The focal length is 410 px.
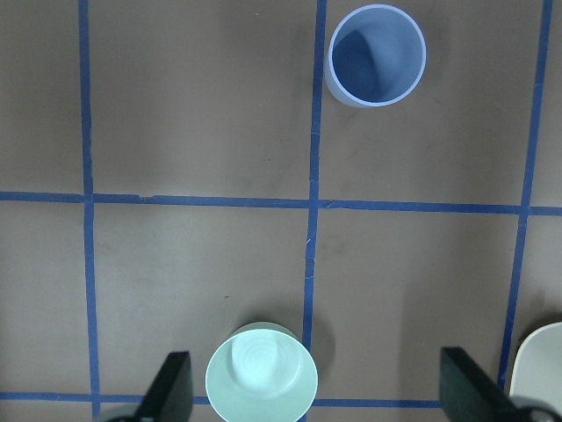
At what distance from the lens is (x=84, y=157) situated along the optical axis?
437mm

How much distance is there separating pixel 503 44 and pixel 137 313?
1.619 ft

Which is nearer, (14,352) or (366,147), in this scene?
(366,147)

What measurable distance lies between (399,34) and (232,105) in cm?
17.8

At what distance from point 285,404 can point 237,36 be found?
0.405 meters

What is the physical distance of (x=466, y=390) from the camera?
12.4cm

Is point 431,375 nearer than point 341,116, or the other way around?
point 341,116

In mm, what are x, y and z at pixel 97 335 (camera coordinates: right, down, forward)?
(-212, 143, 468)

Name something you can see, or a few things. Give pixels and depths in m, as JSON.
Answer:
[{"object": "mint-green bowl", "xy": [261, 385], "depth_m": 0.481}]

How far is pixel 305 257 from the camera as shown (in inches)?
18.05

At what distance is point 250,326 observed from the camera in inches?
17.79

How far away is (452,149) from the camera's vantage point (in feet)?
1.450

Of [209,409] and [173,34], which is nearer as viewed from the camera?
[173,34]

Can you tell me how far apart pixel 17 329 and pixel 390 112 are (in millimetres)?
484

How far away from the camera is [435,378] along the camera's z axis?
0.485 m

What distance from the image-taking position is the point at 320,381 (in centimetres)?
48.2

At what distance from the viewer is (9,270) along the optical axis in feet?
1.492

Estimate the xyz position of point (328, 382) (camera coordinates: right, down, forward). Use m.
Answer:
(0.054, 0.203, 0.483)
